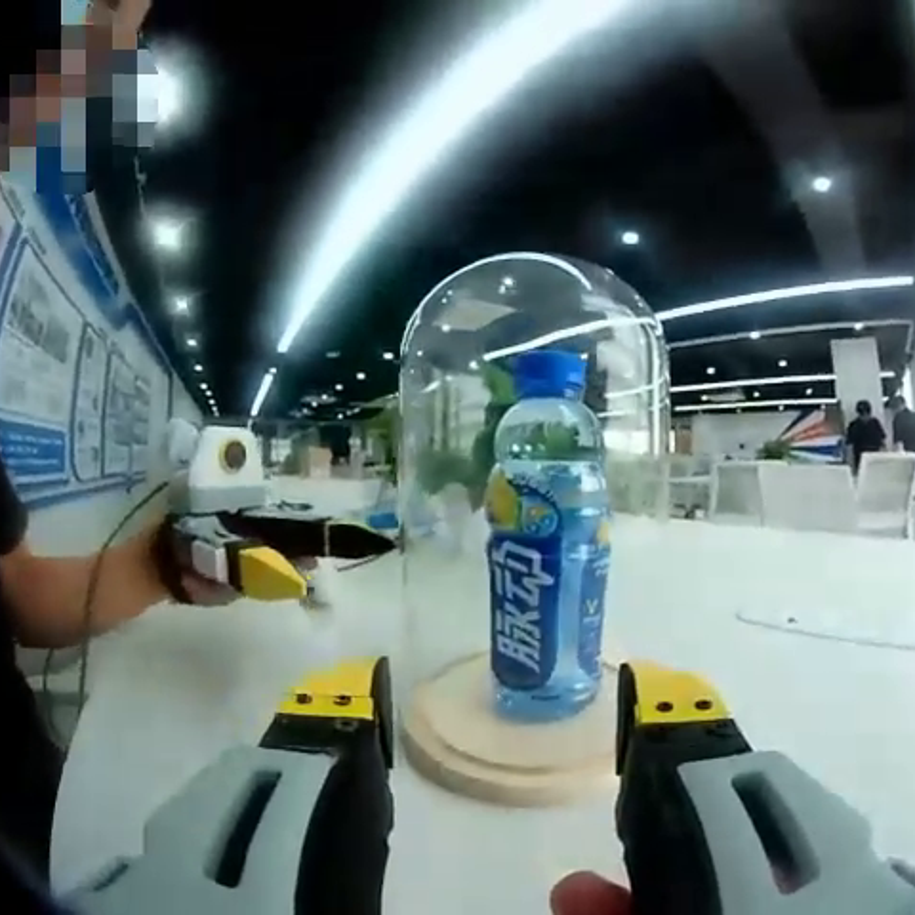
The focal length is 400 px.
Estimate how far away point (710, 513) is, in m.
1.948
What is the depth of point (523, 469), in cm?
19.9
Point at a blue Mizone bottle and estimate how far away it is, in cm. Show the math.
Location: (549, 553)
Endpoints: (488, 537), (606, 533)
Size in the image = sqrt((606 - 488)**2 + (537 - 533)**2) = 118 px
Real size ~ 6.2 cm
Depth = focal length * real size / size in the image = 400 * 6.2 / 118 = 21.0 cm
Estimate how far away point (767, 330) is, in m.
3.809
